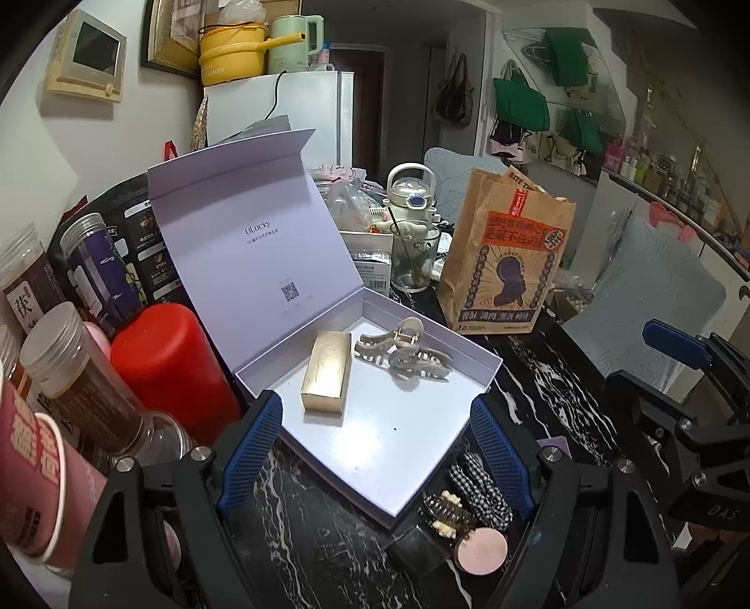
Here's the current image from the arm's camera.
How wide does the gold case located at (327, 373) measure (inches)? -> 1.9 inches
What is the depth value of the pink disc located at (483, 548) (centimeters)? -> 18.4 centimeters
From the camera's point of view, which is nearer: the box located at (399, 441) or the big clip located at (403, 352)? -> The box
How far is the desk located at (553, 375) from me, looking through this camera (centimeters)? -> 37.0 centimeters
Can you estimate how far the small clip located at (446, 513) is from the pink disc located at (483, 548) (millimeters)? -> 56 millimeters
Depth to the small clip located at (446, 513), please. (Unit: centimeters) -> 20.5 centimeters
